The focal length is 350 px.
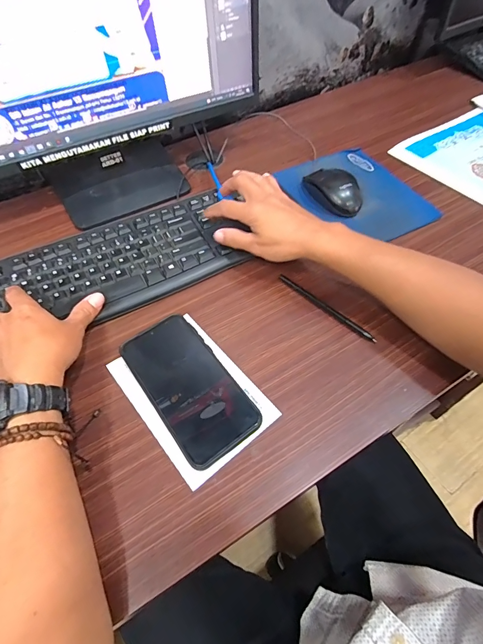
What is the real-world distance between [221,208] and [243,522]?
0.341 meters

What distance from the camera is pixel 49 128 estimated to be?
0.457m

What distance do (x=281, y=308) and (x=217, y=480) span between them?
20.5 cm

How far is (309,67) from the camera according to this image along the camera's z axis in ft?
2.393

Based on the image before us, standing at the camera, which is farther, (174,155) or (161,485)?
(174,155)

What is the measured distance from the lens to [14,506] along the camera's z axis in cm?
23.8

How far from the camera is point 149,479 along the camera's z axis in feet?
1.034

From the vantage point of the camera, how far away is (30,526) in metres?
0.234

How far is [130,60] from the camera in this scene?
449 millimetres

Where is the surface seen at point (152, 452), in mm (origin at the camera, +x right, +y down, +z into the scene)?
(-84, 123, 327)

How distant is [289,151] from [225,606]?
0.719m

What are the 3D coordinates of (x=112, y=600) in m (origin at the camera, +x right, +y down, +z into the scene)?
(-0.098, 0.211, 0.263)

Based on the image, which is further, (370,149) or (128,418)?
(370,149)

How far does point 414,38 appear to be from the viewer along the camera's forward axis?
0.816 meters

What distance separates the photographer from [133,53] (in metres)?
0.446

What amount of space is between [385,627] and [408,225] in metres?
0.482

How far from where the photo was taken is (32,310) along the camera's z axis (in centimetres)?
34.7

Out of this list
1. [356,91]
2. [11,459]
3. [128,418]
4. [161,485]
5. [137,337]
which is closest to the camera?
[11,459]

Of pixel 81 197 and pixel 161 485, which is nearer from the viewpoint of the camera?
pixel 161 485

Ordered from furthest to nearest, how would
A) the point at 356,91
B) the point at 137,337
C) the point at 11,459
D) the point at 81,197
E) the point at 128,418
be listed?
the point at 356,91, the point at 81,197, the point at 137,337, the point at 128,418, the point at 11,459

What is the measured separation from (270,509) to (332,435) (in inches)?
3.54

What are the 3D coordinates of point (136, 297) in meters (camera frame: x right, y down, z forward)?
(-0.128, -0.030, 0.421)

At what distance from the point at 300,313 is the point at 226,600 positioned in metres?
0.400
